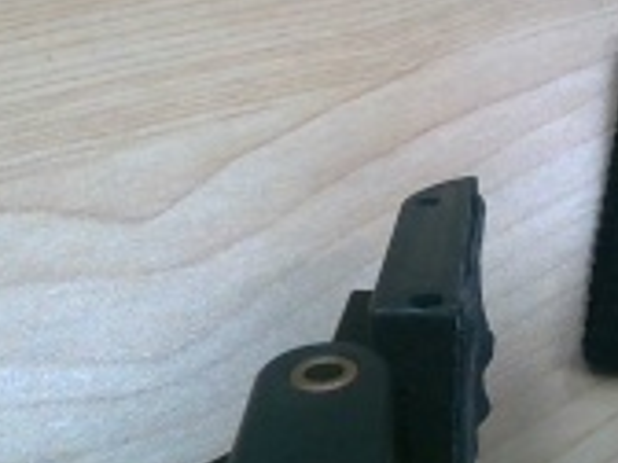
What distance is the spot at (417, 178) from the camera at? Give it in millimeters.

About 142 mm from the camera.

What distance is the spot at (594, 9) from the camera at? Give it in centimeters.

It's about 16.0 cm away.

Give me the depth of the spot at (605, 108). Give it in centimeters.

I'd say 14.8 cm.

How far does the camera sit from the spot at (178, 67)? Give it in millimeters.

Estimated at 155 mm.

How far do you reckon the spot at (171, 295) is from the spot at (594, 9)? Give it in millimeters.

roughly 103 mm

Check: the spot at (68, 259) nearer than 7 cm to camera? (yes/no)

No

